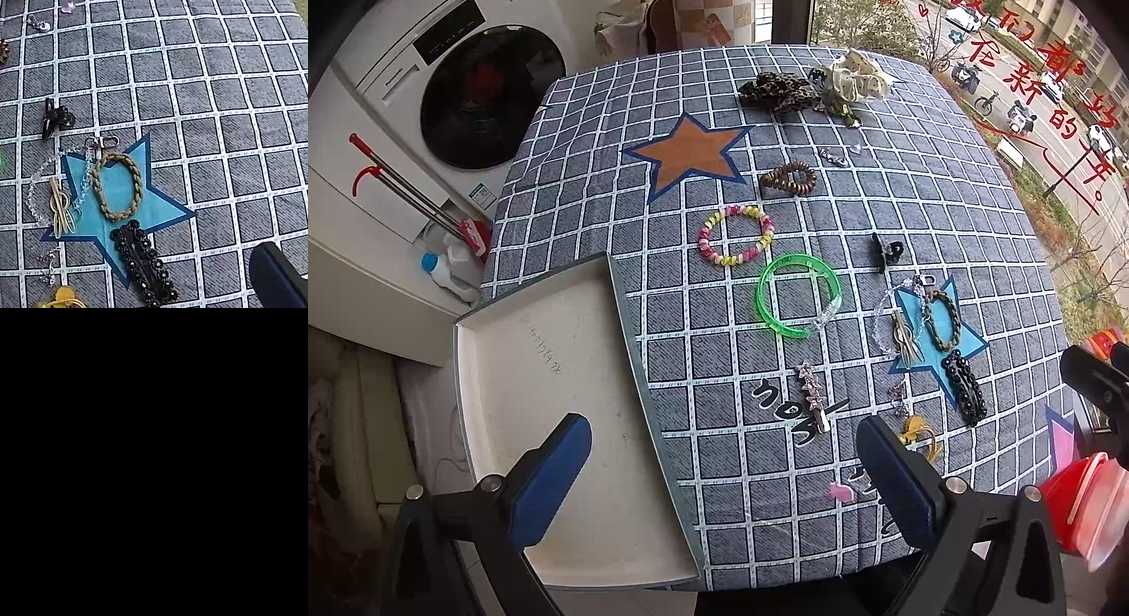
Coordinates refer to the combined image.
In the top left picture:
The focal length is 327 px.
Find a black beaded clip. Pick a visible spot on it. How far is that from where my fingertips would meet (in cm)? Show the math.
Where the fingertips would meet: pixel (113, 242), depth ~ 12.9 cm
Black beaded clip: pixel (145, 264), depth ~ 26.8 cm
Ahead = object depth - fingertip depth = 26.8 - 12.9 = 13.9 cm
Right of the fingertips ~ 2.9 cm
Down from the fingertips ~ 5.9 cm
Total distance = sqrt(ahead**2 + right**2 + down**2) = sqrt(13.9**2 + 2.9**2 + 5.9**2) = 15.4 cm
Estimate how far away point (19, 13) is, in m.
0.380
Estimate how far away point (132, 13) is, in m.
0.361
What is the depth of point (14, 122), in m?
0.327
